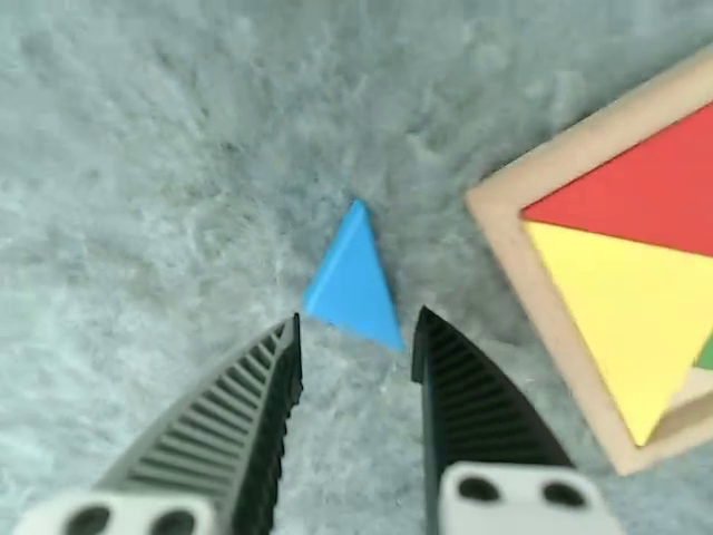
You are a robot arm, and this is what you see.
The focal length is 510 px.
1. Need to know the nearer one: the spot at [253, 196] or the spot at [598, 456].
spot at [253, 196]
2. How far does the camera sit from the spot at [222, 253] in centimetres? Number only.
14.0
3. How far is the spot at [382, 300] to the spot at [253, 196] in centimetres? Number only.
4.5
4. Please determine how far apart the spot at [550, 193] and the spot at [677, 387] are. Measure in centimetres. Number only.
7.8
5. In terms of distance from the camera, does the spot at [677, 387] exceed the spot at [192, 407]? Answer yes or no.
yes
